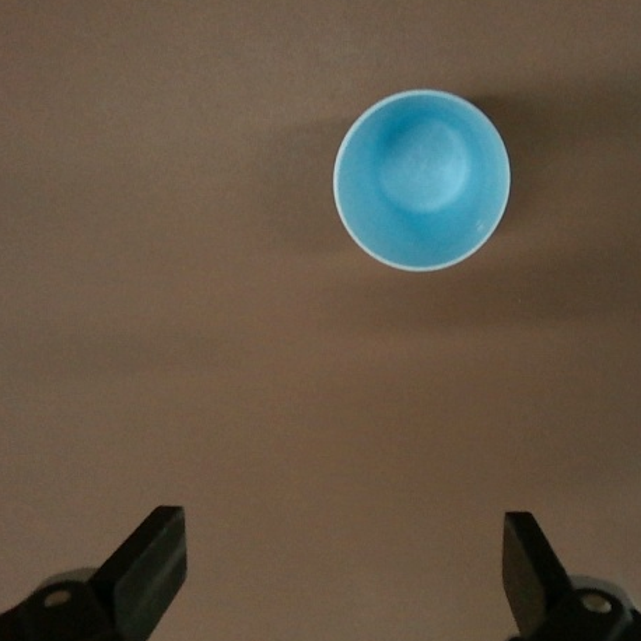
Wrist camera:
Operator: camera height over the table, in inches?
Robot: 12.8
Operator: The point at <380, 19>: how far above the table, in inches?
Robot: 0.0
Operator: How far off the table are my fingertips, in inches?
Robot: 7.8
